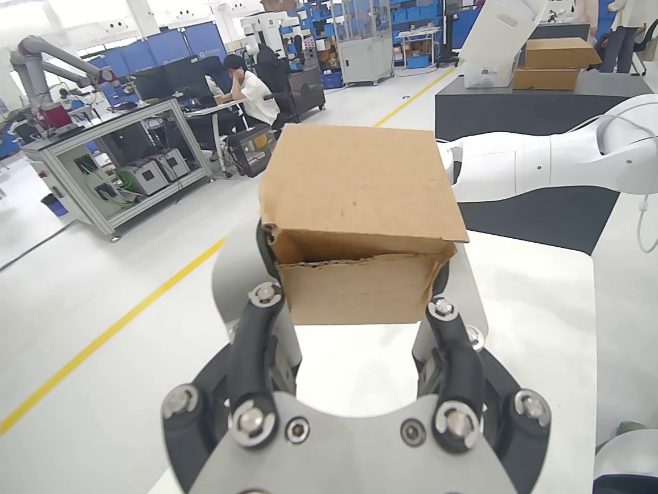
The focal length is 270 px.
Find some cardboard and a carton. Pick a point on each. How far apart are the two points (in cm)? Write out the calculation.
Cardboard: pixel (360, 215), depth ≈ 10.0 cm
Carton: pixel (514, 6), depth ≈ 94.6 cm
Gap in the image plane ≈ 104.8 cm
Depth gap = 94.6 - 10.0 = 84.6 cm
Total distance = √(gap in the image plane² + depth gap²) = √(104.8² + 84.6²) = 134.7 cm
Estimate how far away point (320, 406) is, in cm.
48.5
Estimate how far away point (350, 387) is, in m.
0.502
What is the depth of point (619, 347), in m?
1.090
